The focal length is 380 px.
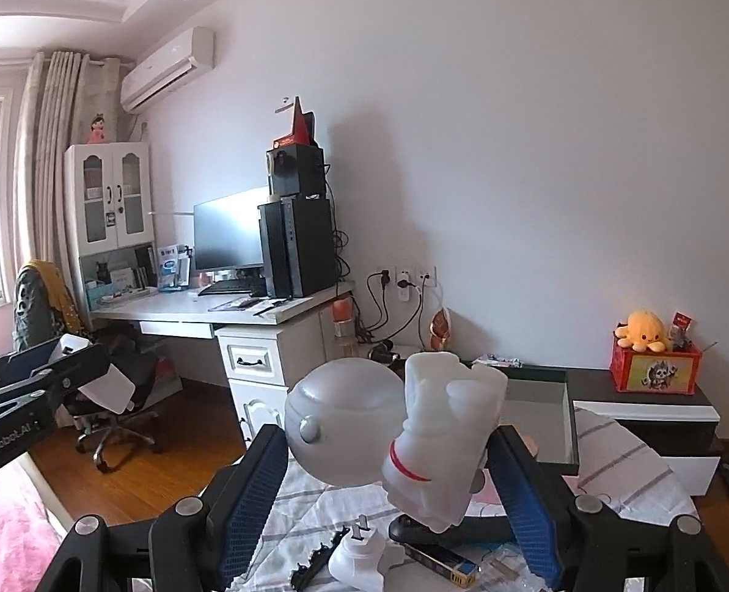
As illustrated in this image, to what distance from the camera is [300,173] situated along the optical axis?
1.370m

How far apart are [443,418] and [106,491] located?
190.8cm

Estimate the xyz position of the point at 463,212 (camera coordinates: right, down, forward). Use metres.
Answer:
(0.374, -0.326, 1.389)

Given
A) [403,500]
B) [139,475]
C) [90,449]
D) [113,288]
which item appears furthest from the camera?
[113,288]

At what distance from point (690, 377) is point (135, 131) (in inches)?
133.49

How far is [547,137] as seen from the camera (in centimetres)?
119.6

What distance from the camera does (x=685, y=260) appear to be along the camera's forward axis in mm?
1032

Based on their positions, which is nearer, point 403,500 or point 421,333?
point 403,500

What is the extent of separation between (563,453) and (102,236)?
8.006 ft

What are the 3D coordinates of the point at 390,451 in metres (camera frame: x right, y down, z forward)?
(0.007, 0.043, 0.098)

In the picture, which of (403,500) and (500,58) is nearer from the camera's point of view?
(403,500)

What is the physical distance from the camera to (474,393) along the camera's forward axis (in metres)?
0.094

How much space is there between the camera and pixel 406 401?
0.332ft

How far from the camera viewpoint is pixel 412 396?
0.325ft

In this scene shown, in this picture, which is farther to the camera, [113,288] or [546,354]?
[113,288]

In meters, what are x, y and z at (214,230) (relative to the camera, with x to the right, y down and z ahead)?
(-0.735, -0.333, 1.739)

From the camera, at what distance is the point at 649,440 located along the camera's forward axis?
2.884ft

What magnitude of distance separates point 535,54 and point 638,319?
1062 mm

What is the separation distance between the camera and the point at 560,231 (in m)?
1.243

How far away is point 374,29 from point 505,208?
3.274 ft

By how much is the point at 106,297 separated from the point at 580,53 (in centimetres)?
270.7

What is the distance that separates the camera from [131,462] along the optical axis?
1.508 metres

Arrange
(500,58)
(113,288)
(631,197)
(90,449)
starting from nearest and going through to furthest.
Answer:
(631,197) → (500,58) → (90,449) → (113,288)
